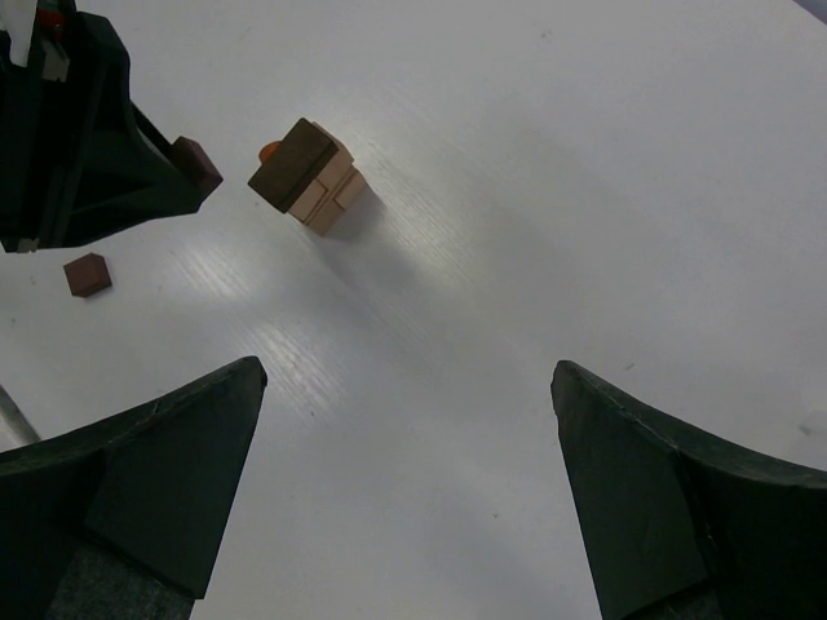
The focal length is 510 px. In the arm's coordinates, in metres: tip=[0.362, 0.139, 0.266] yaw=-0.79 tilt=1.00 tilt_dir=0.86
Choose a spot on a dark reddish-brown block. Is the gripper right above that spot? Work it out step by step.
Dark reddish-brown block: pixel (87, 274)
Going straight down, the gripper lands at: (463, 369)
Offset right in the picture ≈ -0.326 m
Offset up in the picture ≈ 0.083 m
Picture right, in the arm's axes = (cos(yaw), sin(yaw)) = (cos(-0.79), sin(-0.79)) = (0.704, -0.710)
Picture up, in the arm's axes = (-sin(yaw), cos(yaw)) = (0.710, 0.704)
Move = offset right × picture right + offset up × picture up = -0.326 × (0.704, -0.710) + 0.083 × (0.710, 0.704) = (-0.171, 0.290) m
Target = tip + move = (0.362, 0.139) + (-0.171, 0.290) = (0.191, 0.429) m
Distance to move = √((-0.171)² + 0.290²) = 0.337 m
Lined up (within 0.02 m)? 0.337 ≥ 0.02, so no
